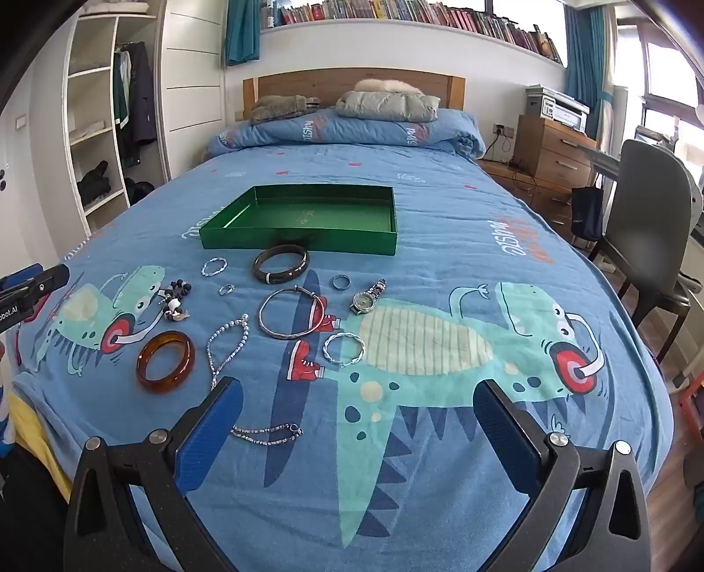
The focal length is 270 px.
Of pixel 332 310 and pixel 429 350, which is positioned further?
pixel 332 310

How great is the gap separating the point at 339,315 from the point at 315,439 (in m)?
0.131

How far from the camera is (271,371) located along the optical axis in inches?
8.89

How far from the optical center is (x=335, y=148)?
1111 mm

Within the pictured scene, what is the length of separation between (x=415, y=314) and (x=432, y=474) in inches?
6.39

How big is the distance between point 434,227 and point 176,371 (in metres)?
0.433

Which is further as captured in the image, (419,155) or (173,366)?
(419,155)

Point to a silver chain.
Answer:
(267, 433)

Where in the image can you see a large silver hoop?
(288,319)

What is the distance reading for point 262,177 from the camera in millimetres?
706

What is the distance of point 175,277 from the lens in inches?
12.98

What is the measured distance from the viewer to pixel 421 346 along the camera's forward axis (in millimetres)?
252

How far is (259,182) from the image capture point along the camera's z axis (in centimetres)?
67.3

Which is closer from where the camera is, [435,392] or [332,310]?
[435,392]

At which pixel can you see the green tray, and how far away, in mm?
(298,238), 360 mm

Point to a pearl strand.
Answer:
(228, 348)

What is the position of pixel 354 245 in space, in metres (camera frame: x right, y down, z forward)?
(-0.005, -0.074, 0.363)

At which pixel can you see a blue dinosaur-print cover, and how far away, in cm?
(440, 211), 51.2 cm

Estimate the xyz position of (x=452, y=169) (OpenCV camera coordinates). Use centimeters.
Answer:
(36.5, -50.5, 91.7)

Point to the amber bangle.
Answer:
(166, 361)

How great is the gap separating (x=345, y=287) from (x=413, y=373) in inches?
5.09

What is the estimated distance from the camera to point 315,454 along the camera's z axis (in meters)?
0.178

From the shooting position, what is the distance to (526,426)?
6.7 cm
